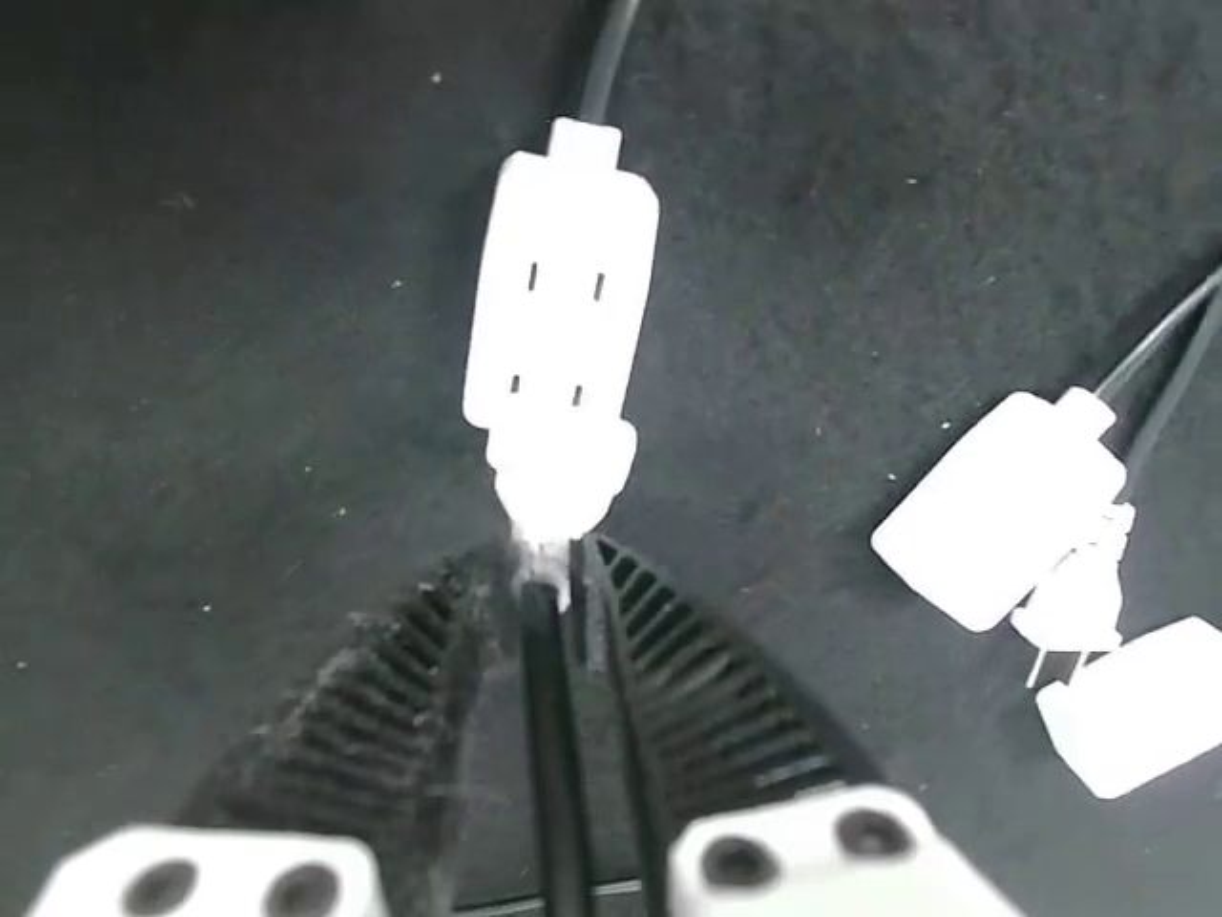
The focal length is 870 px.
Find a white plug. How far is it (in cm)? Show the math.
Pixel: (566, 266)
Edge pixels: (475, 323), (636, 340)
Span in the image = √((636 - 475)² + (340 - 323)²) = 162 px
Physical span ≈ 2.9 cm
Depth = focal length × physical span / span in the image = 870 × 2.9 / 162 = 15.6 cm
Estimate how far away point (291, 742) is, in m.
0.089
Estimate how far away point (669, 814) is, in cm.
8.3
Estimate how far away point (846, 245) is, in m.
0.176
